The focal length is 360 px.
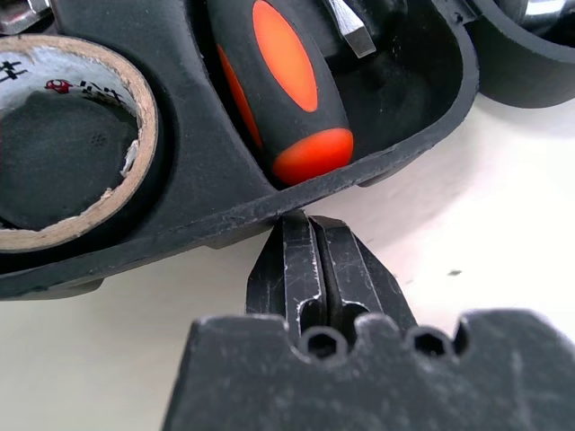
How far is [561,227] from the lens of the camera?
0.373 ft

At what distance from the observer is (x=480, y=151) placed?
122 mm

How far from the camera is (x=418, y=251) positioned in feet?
0.37

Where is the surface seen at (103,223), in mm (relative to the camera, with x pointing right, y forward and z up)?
(-37, 74, -2)

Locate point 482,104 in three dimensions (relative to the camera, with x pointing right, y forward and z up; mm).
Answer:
(72, 127, 39)

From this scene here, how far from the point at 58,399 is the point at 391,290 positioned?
0.334 ft

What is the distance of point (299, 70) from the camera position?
9.0 cm

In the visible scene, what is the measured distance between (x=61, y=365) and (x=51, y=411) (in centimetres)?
1.2

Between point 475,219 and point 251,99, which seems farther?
point 475,219

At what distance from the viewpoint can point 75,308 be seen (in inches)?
4.29

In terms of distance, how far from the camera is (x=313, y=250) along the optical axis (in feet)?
0.25

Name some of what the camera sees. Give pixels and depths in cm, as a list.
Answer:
- tape roll (73, 152): 9.8 cm

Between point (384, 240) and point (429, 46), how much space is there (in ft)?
0.20

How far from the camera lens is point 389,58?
0.390 feet

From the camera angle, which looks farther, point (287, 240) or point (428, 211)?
point (428, 211)

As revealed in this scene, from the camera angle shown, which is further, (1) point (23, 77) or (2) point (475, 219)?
(2) point (475, 219)

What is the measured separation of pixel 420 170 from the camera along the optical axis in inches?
4.73

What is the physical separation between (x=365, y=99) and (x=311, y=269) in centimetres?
7.2
